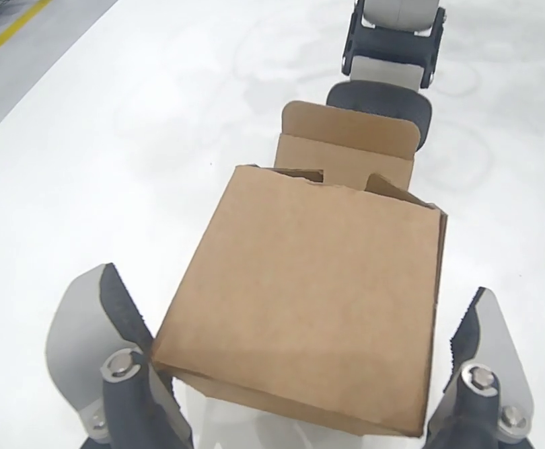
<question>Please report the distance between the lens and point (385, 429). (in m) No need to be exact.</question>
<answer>Depth: 0.08m.</answer>
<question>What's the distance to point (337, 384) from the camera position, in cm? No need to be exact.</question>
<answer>Looks like 8cm.</answer>
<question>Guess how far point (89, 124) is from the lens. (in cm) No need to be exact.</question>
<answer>Roughly 28cm from the viewpoint.</answer>
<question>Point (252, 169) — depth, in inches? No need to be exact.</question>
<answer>Maybe 5in.</answer>
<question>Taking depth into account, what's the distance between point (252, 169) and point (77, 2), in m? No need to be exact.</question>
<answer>Approximately 2.44m.</answer>
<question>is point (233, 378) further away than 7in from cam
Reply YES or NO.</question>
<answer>NO</answer>
